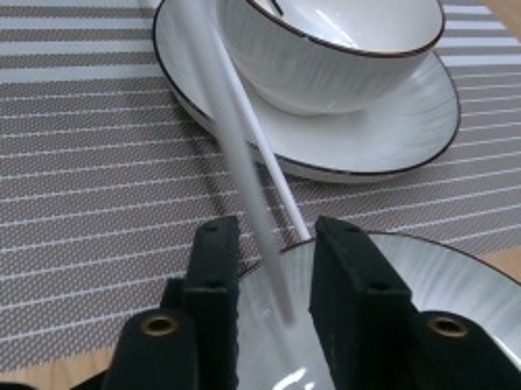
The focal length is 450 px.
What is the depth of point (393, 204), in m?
0.249
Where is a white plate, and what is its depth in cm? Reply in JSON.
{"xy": [355, 148], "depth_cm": 25.6}
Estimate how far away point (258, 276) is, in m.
0.161
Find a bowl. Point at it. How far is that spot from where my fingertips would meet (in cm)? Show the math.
Where the fingertips would meet: pixel (267, 262), depth ≈ 11.2 cm
Bowl: pixel (324, 44), depth ≈ 18.7 cm
Ahead = object depth - fingertip depth = 18.7 - 11.2 = 7.5 cm
Right of the fingertips ≈ 3.0 cm
Down from the fingertips ≈ -8.6 cm
Total distance = √(ahead² + right² + down²) = √(7.5² + 3.0² + (-8.6)²) = 11.8 cm
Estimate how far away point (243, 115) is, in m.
0.206
